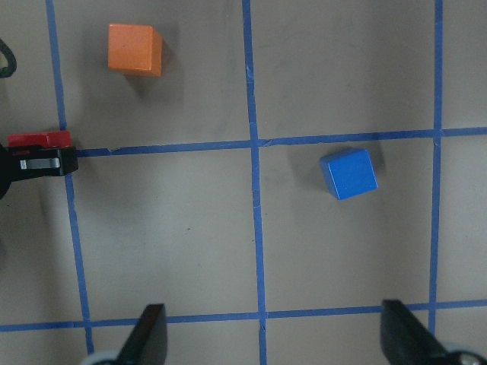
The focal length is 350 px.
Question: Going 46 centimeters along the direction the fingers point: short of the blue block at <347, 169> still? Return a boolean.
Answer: false

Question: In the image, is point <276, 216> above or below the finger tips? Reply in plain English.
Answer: In the image, point <276, 216> is above the finger tips.

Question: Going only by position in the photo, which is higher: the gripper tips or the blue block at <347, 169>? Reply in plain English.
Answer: In the photo, the blue block at <347, 169> appears higher than the gripper tips.

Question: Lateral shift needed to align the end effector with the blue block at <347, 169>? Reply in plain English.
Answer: The side offset from the fingertips to the blue block at <347, 169> works out to 0.107 meters right.

